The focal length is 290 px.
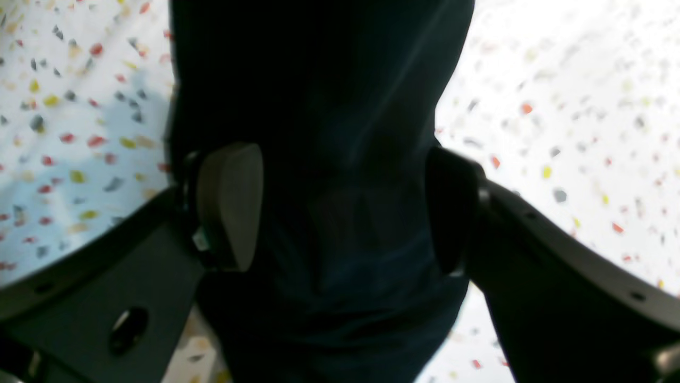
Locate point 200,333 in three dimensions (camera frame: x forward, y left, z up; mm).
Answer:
(232, 112, -113)

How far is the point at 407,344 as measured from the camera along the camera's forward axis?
19.7 centimetres

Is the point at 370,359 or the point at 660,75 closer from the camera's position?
the point at 370,359

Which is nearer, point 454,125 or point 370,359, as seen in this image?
point 370,359

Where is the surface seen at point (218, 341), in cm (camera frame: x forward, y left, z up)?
(22.8, 9.6, -11.7)

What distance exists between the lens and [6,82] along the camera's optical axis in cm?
24.4

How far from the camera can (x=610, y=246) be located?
25.6 centimetres

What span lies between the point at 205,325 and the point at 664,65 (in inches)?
18.93

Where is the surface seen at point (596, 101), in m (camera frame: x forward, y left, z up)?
(0.269, -0.239, 0.085)

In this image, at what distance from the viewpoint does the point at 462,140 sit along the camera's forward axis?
0.260 meters

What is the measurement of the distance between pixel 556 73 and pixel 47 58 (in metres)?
0.458

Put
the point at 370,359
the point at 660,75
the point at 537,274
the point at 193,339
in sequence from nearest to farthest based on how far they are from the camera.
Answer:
the point at 537,274, the point at 370,359, the point at 193,339, the point at 660,75

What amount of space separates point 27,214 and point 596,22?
1.768 feet

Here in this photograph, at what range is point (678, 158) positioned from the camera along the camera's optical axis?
266 millimetres

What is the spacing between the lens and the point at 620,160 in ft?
0.867

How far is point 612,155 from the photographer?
26.4cm

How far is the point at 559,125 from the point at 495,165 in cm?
7.3

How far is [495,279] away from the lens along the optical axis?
0.237ft

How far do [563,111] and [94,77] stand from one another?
0.419 meters

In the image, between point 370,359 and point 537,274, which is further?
point 370,359

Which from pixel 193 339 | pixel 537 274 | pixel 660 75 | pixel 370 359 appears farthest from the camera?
pixel 660 75

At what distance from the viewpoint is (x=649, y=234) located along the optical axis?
10.16 inches

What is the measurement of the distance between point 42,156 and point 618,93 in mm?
515
